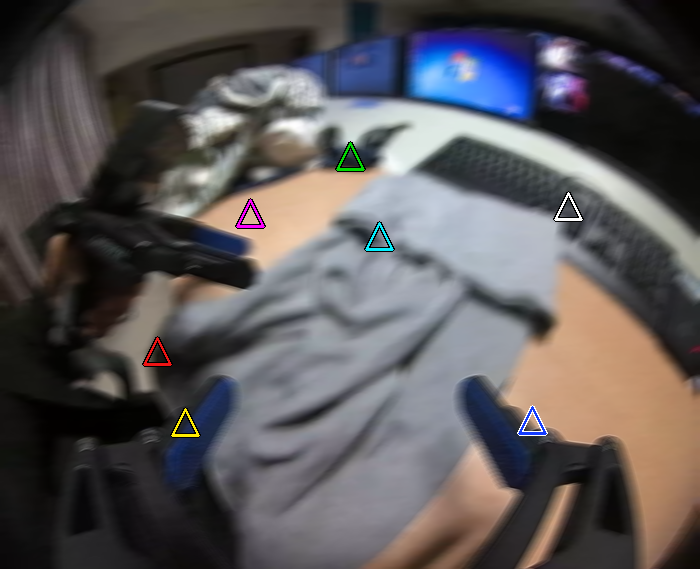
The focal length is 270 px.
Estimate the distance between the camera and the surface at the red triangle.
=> 18.2 cm
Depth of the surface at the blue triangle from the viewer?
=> 12.6 cm
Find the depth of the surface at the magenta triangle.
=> 34.0 cm
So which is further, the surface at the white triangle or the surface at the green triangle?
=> the surface at the green triangle
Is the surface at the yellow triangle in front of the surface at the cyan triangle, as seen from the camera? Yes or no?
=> yes
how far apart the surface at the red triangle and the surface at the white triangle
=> 48.2 cm
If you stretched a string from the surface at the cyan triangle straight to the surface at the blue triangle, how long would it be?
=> 18.5 cm
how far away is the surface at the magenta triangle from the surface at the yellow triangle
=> 32.0 cm
